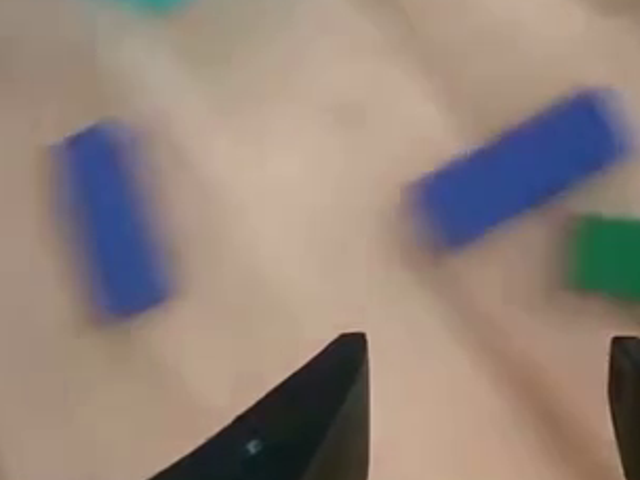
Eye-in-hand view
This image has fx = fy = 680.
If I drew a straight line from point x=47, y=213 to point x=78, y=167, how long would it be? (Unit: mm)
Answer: 32 mm
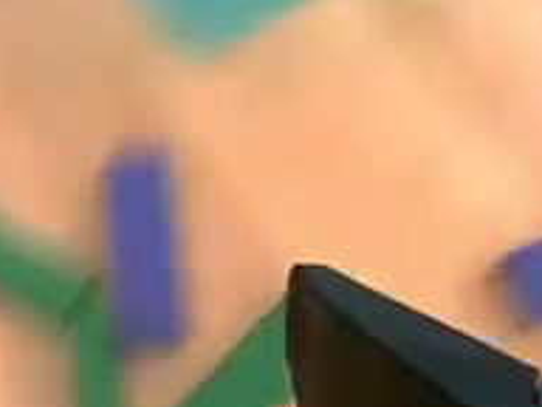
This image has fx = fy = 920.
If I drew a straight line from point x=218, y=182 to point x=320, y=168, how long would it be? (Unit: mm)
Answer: 40 mm
